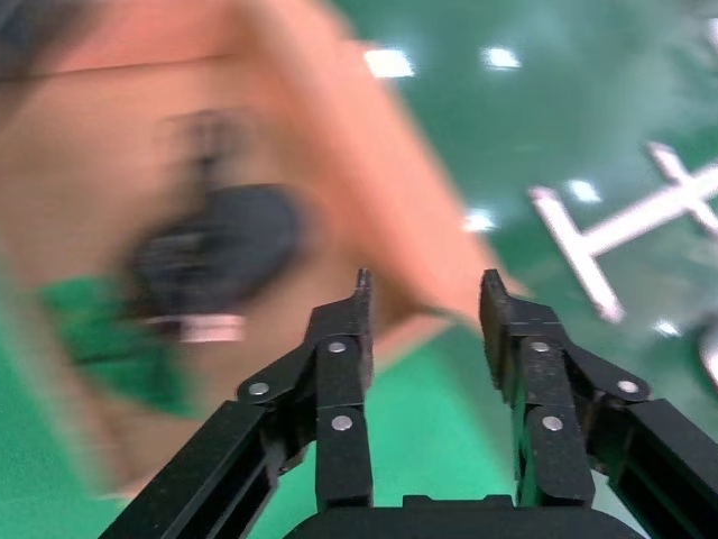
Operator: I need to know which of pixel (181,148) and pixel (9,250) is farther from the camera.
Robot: Pixel (181,148)
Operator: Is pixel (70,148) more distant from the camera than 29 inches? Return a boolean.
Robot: False
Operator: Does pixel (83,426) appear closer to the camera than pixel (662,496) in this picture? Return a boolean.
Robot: False
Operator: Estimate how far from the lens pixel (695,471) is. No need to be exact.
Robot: About 3 inches
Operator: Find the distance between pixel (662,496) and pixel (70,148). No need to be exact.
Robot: About 14 inches
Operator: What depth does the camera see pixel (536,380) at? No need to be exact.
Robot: About 4 inches
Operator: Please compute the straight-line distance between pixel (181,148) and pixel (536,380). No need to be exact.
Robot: About 12 inches
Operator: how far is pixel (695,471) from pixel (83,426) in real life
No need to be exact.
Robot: About 11 inches
